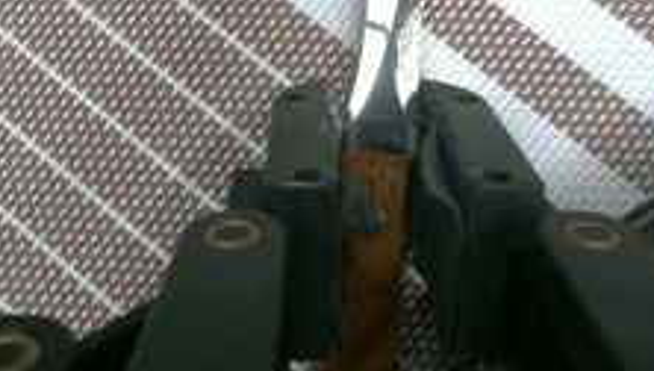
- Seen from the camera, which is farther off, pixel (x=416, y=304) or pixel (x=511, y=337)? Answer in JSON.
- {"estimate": "pixel (x=416, y=304)"}
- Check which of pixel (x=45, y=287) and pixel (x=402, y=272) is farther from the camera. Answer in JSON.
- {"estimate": "pixel (x=45, y=287)"}
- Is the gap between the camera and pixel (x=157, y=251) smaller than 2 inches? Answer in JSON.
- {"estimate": false}
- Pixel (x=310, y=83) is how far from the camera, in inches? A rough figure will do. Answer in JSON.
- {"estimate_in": 4}
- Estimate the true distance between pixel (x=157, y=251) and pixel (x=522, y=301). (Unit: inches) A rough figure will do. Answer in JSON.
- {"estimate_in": 3}
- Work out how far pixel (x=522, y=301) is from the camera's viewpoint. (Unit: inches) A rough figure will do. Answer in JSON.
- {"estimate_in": 3}
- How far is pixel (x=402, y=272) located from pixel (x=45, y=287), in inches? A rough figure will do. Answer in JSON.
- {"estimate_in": 3}
